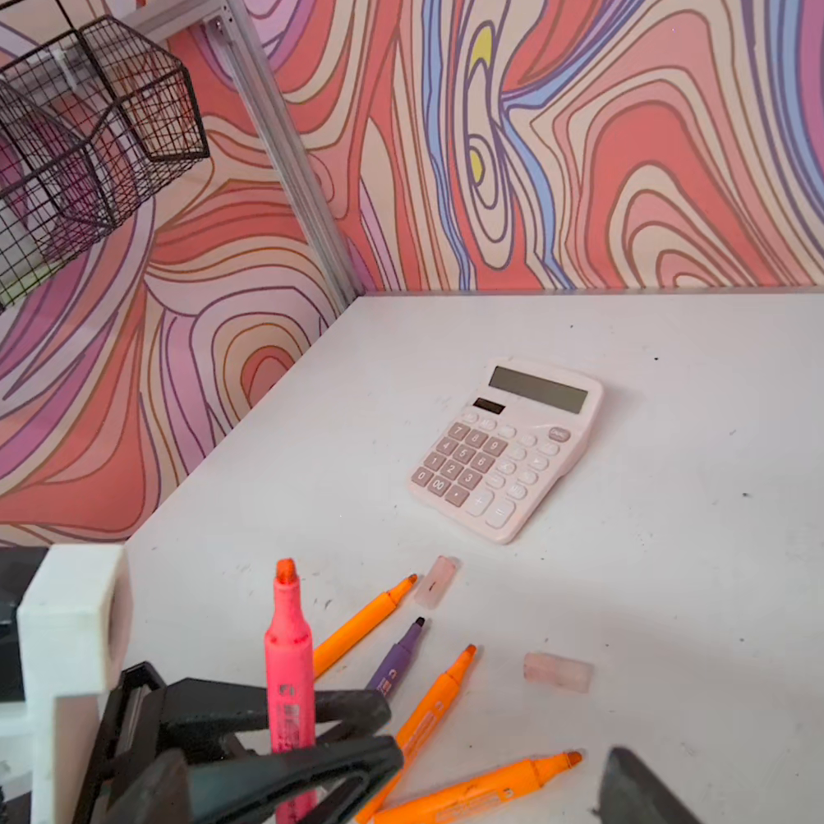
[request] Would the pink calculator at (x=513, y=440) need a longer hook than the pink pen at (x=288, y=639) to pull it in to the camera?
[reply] yes
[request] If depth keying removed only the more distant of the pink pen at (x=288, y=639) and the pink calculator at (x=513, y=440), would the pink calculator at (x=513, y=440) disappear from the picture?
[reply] yes
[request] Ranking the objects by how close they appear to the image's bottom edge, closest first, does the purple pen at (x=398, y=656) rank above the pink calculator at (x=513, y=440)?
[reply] yes
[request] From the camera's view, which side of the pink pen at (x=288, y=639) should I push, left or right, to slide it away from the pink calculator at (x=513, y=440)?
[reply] right
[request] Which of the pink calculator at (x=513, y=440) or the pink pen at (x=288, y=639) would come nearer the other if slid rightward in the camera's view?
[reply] the pink pen
